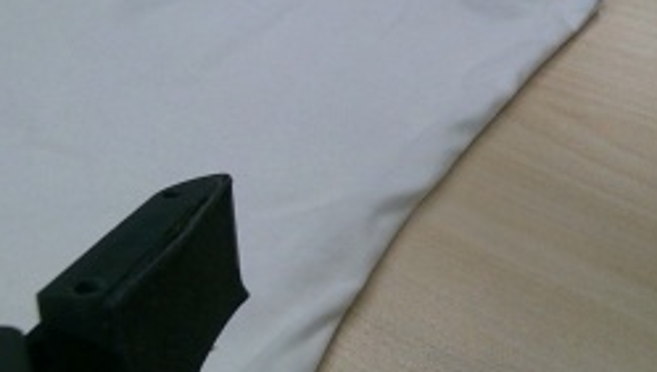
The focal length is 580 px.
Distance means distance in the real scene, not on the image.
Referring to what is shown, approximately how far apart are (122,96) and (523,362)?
168 mm

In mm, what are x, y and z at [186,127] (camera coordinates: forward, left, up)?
(207, 48, 20)

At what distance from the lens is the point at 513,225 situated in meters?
0.160

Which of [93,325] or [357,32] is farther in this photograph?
[357,32]

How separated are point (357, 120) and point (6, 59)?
152 millimetres

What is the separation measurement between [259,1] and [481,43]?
0.098 m

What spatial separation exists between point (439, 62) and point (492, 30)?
2.7 centimetres

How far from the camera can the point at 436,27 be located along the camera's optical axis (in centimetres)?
21.9

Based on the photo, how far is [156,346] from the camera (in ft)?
0.245

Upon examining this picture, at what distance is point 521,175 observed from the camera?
0.558ft

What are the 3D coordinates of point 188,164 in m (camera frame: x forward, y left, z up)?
(0.195, 0.045, 0.007)

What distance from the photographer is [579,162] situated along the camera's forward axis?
169mm

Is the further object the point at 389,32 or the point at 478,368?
the point at 389,32

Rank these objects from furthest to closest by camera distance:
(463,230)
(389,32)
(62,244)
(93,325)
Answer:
(389,32), (62,244), (463,230), (93,325)

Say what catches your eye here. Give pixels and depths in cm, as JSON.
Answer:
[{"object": "white cloth", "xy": [117, 88], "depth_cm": 22.6}]

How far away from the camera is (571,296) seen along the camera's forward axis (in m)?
0.143

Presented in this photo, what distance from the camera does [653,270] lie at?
143mm

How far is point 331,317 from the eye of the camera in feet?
0.498
